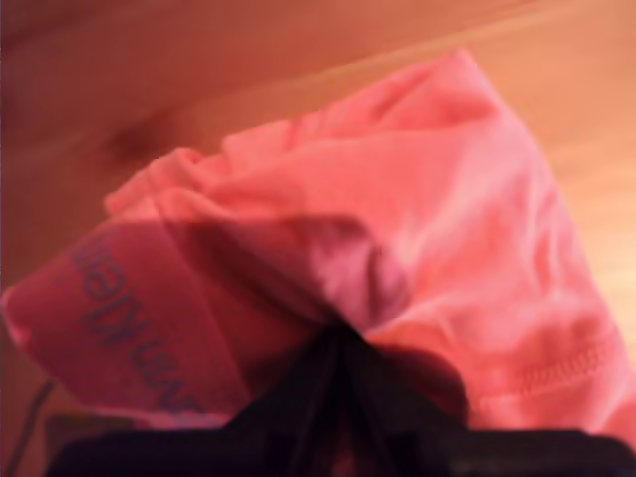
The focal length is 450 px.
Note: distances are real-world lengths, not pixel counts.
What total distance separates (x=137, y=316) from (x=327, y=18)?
0.352 ft

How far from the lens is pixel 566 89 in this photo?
0.401 ft

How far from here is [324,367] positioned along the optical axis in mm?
104

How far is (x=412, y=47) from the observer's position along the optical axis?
13.5cm

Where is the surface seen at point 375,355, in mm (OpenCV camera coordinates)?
(11, 27, 111)

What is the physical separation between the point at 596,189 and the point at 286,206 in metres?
0.081

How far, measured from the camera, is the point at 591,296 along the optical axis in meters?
0.112

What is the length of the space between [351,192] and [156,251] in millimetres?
47

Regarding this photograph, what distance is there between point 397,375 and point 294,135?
0.068 meters

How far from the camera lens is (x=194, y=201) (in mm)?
106

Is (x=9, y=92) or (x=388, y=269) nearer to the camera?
(x=388, y=269)

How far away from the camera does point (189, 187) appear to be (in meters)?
0.114

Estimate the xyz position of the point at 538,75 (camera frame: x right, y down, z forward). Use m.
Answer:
(0.057, -0.048, 0.124)

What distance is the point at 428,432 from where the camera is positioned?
0.057m

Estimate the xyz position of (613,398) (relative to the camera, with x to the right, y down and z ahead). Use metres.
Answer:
(0.068, 0.036, 0.108)

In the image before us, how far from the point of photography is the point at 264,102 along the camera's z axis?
0.148 meters

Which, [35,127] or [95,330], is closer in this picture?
[95,330]

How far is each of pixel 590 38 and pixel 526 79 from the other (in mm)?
19

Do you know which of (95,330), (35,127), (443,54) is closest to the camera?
(95,330)

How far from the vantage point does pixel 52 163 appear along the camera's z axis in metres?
0.173

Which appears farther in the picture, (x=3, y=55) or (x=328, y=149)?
(x=3, y=55)

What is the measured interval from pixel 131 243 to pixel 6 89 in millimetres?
135

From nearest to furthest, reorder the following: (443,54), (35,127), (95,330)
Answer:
(95,330)
(443,54)
(35,127)
